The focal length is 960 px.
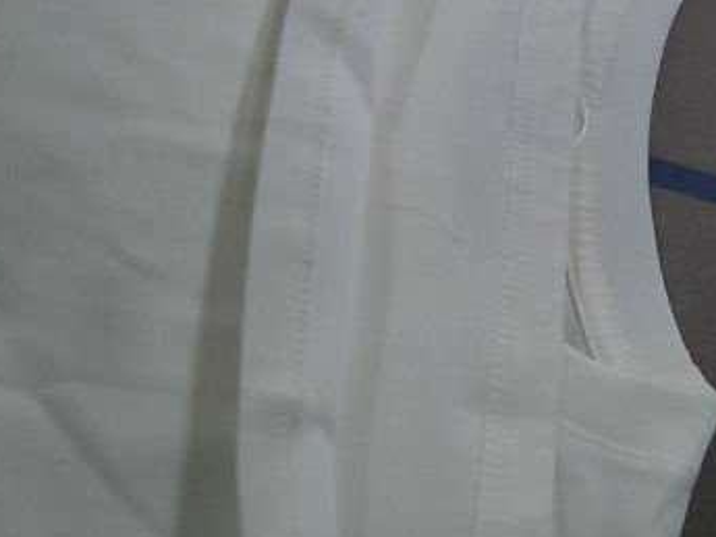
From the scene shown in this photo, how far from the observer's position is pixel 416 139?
285 mm

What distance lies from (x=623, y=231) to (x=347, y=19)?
0.358 feet

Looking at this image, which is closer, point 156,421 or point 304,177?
point 156,421

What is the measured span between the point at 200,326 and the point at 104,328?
0.024m

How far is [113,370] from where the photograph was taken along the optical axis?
0.800 feet

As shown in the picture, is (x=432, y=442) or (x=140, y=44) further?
(x=140, y=44)

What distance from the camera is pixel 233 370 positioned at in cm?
24.6

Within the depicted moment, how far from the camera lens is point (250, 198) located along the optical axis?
0.272 metres

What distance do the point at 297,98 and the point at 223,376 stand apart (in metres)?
0.091

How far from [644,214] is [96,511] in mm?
172

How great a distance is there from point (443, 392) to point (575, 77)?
0.117 m

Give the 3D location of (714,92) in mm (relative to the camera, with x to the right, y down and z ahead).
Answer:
(116, -58, 307)

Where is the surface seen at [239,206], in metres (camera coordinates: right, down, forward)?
(-0.032, -0.017, 0.270)

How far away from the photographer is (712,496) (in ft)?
0.794

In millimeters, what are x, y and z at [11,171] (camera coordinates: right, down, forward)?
(-94, -26, 271)

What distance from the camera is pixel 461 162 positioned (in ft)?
0.925

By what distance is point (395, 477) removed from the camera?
236mm

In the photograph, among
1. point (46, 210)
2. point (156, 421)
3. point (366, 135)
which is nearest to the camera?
point (156, 421)

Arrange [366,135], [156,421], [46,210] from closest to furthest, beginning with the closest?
1. [156,421]
2. [46,210]
3. [366,135]

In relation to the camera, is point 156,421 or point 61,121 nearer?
point 156,421

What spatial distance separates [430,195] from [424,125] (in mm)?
25

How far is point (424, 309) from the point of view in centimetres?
25.8

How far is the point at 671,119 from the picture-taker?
0.301 meters
